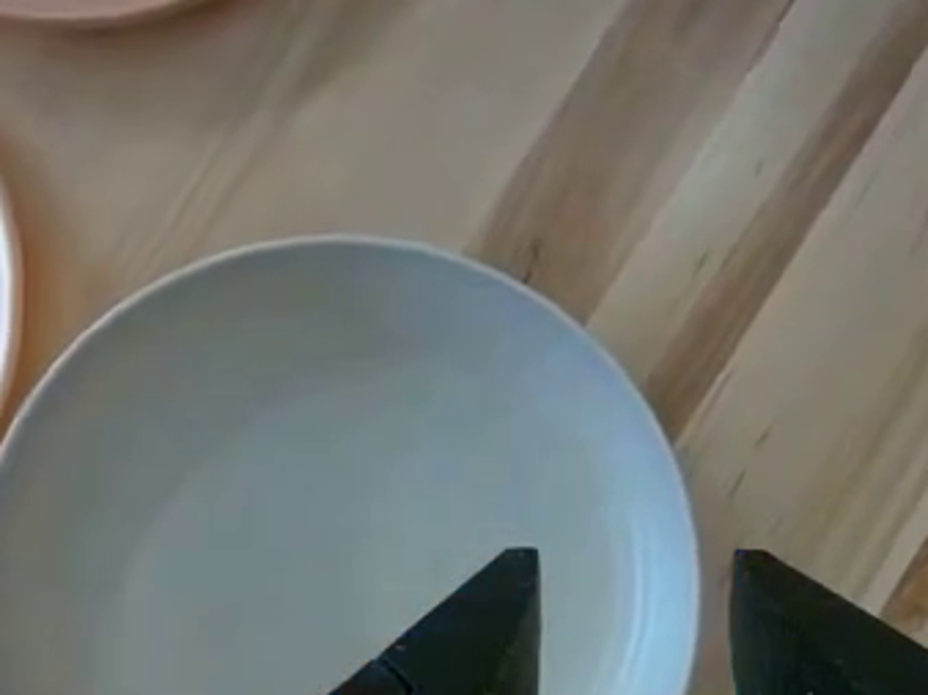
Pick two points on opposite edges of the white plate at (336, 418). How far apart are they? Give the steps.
Actual size ≈ 20.4 cm
Edge pixels: (7, 439), (693, 635)
Size in the image = √((693 - 7)² + (635 - 439)²) = 713 px
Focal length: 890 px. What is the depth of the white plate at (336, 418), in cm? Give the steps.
Distance = focal length × actual size / size in the image = 890 × 20.4 / 713 = 25.5 cm
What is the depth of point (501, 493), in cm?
27.8
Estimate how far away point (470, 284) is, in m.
0.254
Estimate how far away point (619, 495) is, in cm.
27.6
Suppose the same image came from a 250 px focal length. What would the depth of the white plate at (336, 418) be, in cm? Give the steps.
Distance = focal length × actual size / size in the image = 250 × 20.4 / 713 = 7.2 cm
